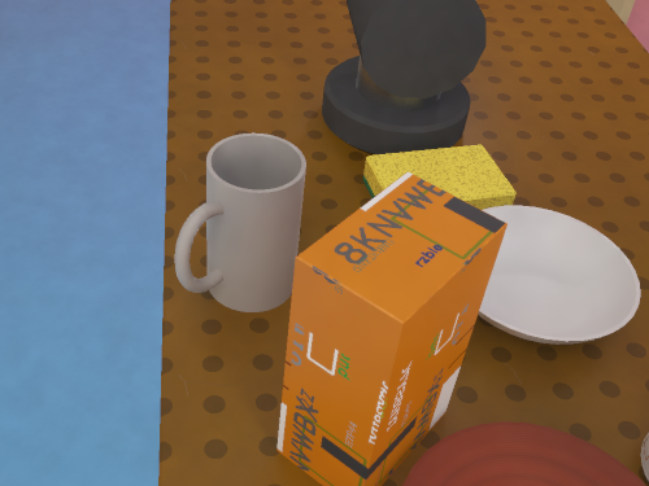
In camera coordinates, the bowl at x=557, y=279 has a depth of 636 mm.
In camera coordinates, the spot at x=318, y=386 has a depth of 433 mm.
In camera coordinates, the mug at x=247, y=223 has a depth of 528 mm.
